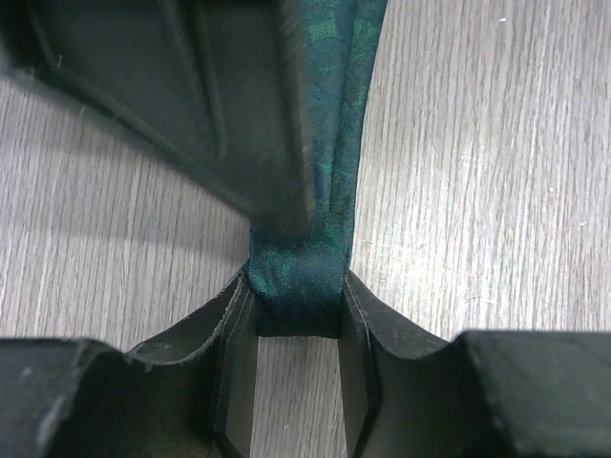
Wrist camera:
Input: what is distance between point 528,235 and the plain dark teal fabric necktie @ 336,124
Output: 9.1 cm
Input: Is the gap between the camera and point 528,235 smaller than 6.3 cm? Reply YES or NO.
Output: NO
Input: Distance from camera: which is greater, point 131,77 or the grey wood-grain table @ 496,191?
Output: the grey wood-grain table @ 496,191
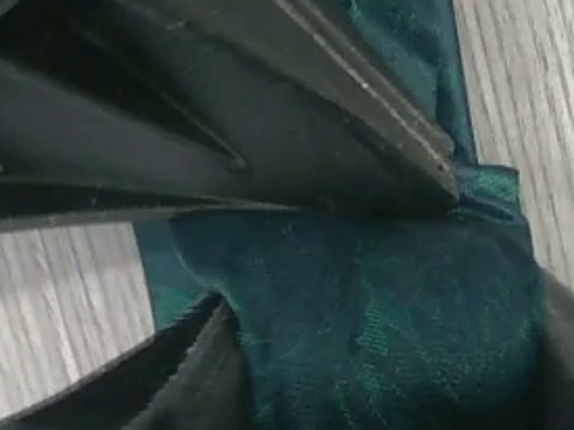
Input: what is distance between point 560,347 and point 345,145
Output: 4.9 cm
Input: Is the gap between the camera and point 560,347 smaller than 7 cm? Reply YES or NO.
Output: NO
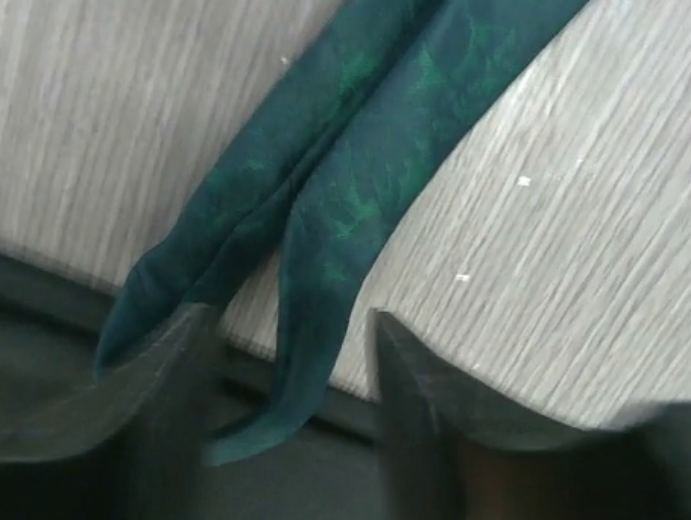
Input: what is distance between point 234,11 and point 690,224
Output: 14.7 cm
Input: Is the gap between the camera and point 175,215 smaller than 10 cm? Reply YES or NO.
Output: NO
